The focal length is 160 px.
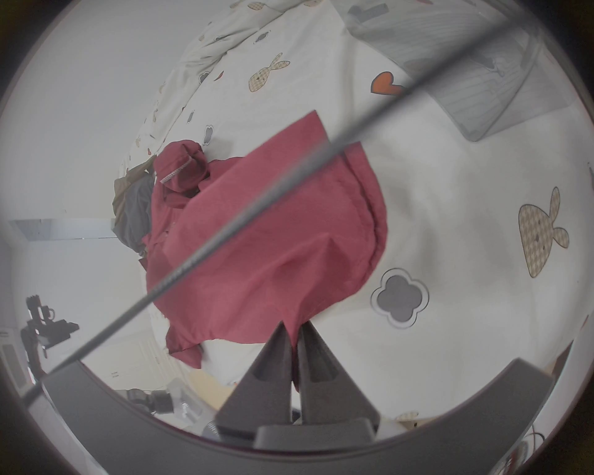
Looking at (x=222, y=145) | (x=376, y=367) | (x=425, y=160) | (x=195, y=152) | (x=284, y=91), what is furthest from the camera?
(x=222, y=145)

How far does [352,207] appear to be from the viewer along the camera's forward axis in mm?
128

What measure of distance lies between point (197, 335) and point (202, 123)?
45.8 centimetres

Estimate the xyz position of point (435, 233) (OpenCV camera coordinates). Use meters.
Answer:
(0.104, -0.004, 0.097)

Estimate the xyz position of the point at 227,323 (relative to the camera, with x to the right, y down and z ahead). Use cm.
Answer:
(-9.7, 11.8, 19.7)

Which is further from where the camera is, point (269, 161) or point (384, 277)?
point (269, 161)

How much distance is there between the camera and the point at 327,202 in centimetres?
13.8

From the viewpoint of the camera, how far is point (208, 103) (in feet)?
0.909

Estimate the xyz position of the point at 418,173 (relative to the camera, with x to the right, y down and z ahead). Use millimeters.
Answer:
(94, -51, 101)

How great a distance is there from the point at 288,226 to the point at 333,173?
0.065 m

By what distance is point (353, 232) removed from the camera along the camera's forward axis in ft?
0.422

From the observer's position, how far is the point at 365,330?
0.417 ft

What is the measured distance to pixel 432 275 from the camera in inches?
3.88

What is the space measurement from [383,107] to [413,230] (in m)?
0.112

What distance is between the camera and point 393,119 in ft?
0.346

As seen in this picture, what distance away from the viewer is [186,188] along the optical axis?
20.4 cm

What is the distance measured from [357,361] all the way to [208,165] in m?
0.331

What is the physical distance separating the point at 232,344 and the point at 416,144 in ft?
1.167

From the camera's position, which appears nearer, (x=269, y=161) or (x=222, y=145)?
(x=269, y=161)

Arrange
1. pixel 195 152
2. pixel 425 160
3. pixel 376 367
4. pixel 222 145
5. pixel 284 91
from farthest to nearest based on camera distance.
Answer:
pixel 222 145, pixel 195 152, pixel 284 91, pixel 376 367, pixel 425 160

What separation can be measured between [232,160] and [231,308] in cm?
20.6

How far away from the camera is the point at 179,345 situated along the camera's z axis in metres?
0.294

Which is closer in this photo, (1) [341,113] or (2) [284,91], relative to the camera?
(1) [341,113]
